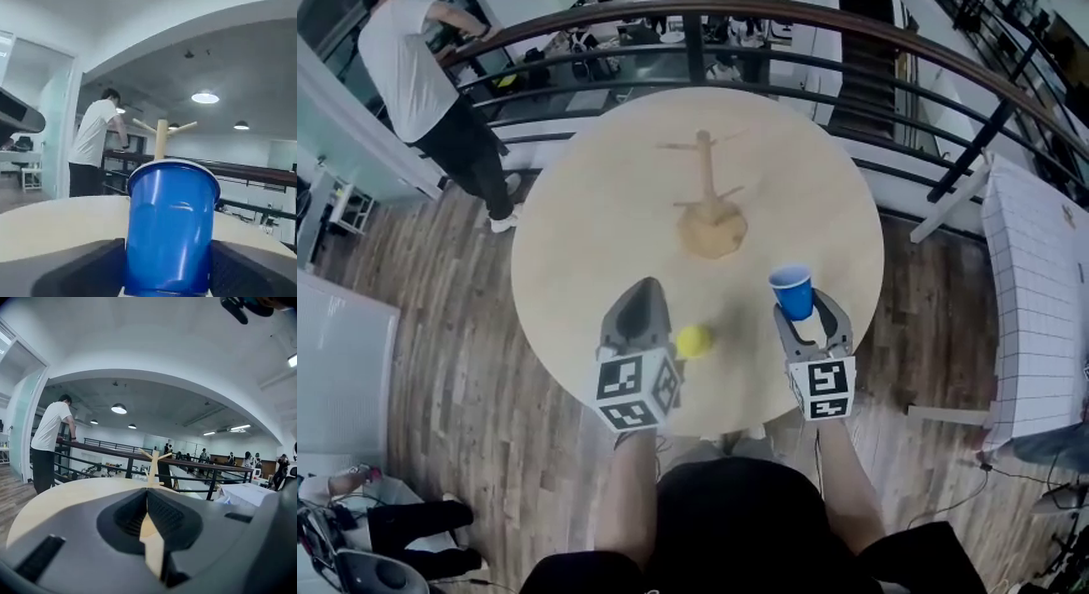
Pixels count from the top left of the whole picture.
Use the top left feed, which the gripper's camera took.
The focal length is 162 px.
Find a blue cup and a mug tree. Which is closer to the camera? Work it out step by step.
Blue cup: pixel (169, 229), depth: about 10.0 cm
Mug tree: pixel (162, 137), depth: about 34.5 cm
Depths: 10.0 < 34.5
Closer to the camera: blue cup
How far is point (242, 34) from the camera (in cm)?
228.5
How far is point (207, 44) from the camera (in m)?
2.737
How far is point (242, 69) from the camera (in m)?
3.365
